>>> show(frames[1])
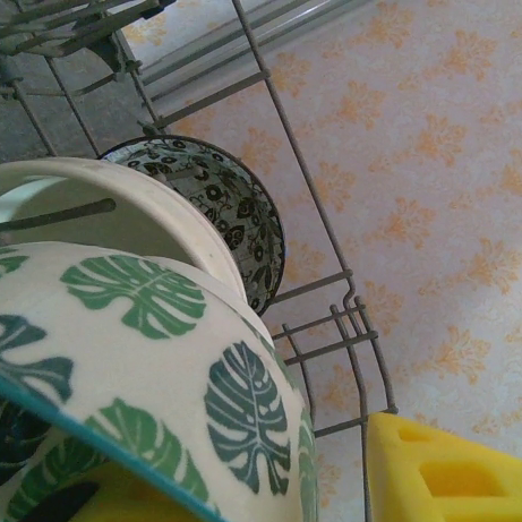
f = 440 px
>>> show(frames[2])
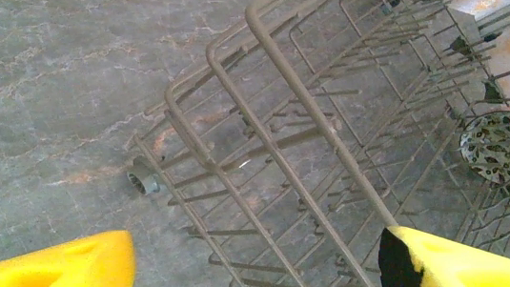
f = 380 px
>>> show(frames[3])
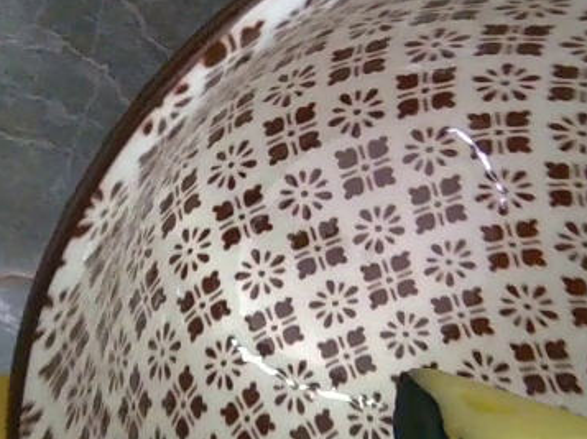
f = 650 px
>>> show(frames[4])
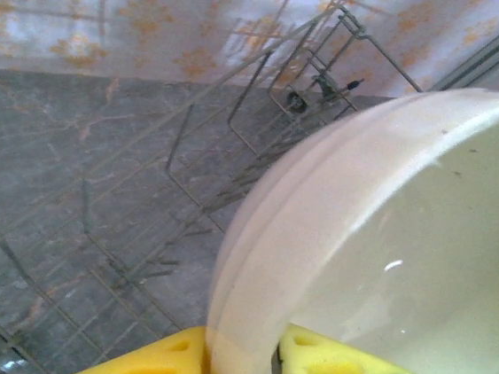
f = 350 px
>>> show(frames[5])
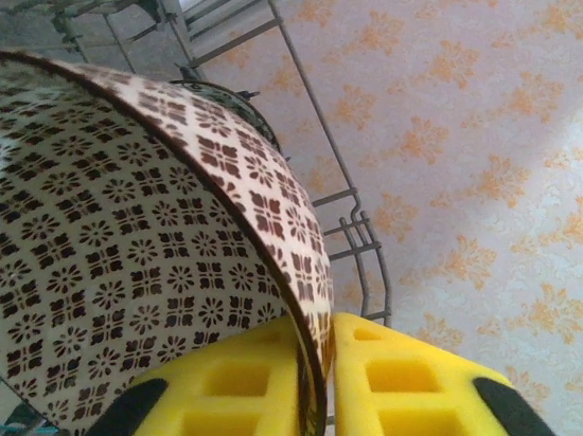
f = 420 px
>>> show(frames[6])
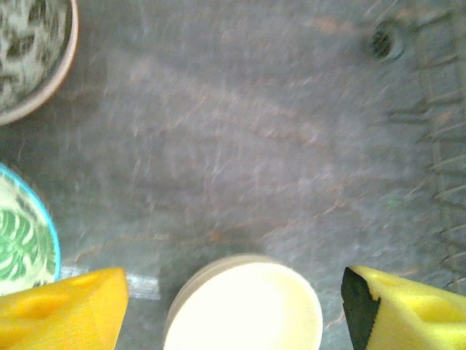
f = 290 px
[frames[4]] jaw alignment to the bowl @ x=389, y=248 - right: 4.8 cm; up: 1.0 cm
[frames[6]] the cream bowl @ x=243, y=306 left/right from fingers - right: 1.0 cm
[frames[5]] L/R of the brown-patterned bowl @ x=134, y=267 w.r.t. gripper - left
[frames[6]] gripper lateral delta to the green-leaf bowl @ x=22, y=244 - left: 13.0 cm
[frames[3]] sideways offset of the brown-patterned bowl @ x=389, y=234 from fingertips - right: 3.3 cm
